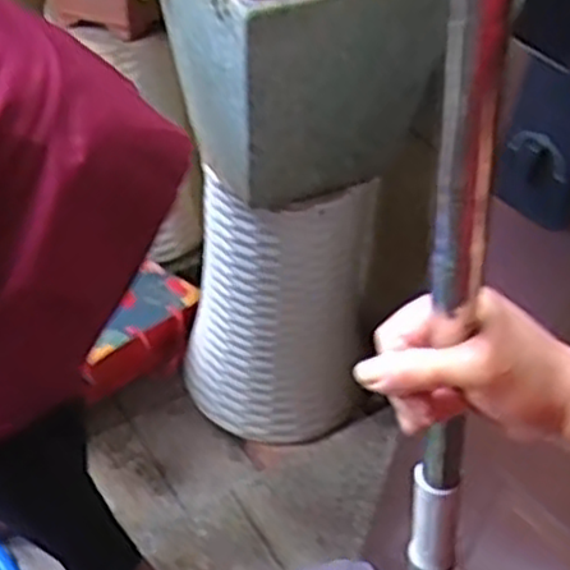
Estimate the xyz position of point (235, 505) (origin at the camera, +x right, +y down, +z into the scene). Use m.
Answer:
(-0.086, 0.383, 1.491)

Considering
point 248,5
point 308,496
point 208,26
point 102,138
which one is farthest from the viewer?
point 308,496

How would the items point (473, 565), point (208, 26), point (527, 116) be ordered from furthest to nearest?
point (473, 565)
point (208, 26)
point (527, 116)

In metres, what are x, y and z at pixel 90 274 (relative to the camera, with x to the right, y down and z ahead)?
(-0.204, -0.011, 0.893)

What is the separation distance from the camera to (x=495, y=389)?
1.396 feet

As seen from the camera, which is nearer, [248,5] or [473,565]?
[248,5]

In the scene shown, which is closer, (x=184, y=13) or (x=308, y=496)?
(x=184, y=13)

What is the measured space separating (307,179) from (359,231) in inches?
6.49

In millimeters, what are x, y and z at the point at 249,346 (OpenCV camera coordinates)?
(-62, 110, 1520)

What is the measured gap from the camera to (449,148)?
366mm

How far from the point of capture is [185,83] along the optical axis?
4.295ft

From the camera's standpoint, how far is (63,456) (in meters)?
1.280

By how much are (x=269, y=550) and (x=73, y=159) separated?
860 millimetres

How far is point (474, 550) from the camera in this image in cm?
119.2

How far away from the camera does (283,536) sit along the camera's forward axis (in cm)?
145.8

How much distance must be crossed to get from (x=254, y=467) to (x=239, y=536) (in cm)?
17.1

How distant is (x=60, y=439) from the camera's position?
1294 millimetres

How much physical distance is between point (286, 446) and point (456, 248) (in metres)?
1.261

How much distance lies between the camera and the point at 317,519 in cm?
149.0

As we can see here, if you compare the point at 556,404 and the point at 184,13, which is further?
the point at 184,13

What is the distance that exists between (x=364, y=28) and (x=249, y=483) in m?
0.852

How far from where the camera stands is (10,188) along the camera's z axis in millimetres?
799

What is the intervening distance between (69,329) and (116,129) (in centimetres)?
23.1
